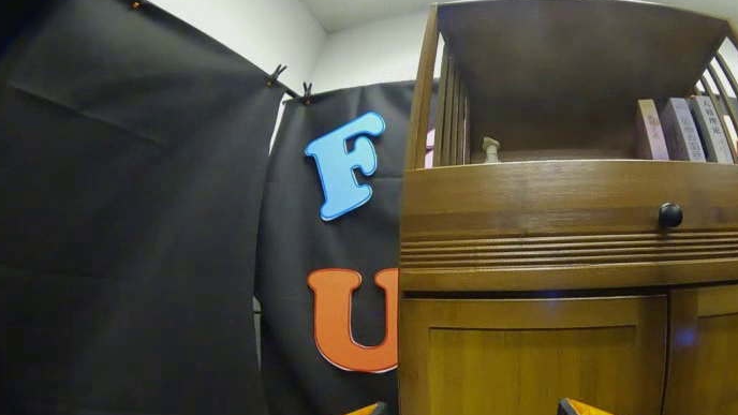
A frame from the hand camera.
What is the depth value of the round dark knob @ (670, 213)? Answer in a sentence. The round dark knob @ (670, 213) lies at roughly 229 millimeters from the camera.
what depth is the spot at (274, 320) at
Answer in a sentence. The range from the camera to the spot at (274, 320) is 872 millimeters.
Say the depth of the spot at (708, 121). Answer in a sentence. The depth of the spot at (708, 121) is 405 millimeters.
